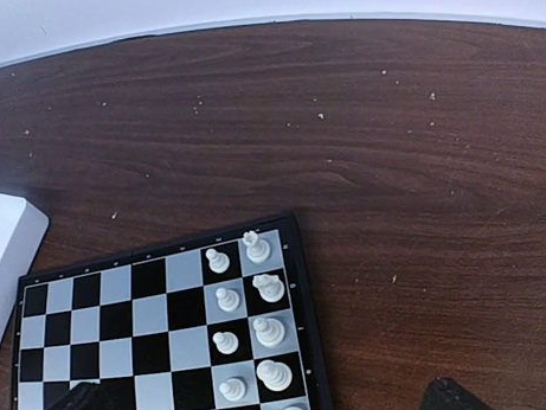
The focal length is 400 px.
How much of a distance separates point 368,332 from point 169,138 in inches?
10.89

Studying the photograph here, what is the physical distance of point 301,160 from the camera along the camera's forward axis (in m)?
0.359

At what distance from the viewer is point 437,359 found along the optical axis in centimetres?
25.0

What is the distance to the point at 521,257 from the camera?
268mm

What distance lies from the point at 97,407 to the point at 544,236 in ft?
1.047

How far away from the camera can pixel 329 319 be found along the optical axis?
0.283 m

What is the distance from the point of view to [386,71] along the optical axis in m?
0.390

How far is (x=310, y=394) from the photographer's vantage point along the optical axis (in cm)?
24.3

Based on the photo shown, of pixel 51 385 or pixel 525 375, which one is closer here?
pixel 525 375

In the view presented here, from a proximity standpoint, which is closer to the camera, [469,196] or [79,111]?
[469,196]

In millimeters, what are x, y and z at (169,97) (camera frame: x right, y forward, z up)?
(-119, 445, 124)

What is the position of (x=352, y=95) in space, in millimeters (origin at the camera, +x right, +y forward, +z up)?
(79, 384, 108)

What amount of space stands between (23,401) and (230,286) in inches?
8.64

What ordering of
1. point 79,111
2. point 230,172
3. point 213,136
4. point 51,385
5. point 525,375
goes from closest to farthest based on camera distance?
point 525,375 < point 51,385 < point 230,172 < point 213,136 < point 79,111

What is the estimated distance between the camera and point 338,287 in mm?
293

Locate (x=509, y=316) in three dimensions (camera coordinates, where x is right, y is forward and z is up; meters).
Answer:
(0.172, 0.249, -0.081)

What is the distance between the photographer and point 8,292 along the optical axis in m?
0.341

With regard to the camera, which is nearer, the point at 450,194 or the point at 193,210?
the point at 450,194

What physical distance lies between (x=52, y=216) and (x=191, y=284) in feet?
0.682

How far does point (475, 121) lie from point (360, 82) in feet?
0.401

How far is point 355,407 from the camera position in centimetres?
24.7

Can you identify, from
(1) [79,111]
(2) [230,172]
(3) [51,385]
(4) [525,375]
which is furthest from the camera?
(1) [79,111]

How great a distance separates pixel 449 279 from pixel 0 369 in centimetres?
41.9
